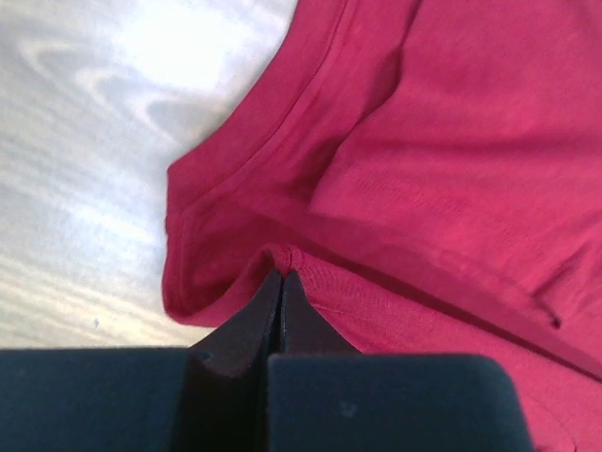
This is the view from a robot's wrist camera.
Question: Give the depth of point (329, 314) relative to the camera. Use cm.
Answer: 19.9 cm

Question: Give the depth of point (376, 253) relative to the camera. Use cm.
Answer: 20.5 cm

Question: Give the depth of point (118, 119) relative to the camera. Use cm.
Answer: 17.0 cm

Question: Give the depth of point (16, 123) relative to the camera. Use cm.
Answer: 16.5 cm

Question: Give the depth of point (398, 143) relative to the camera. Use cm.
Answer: 18.7 cm

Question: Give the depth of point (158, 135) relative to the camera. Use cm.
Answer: 17.5 cm

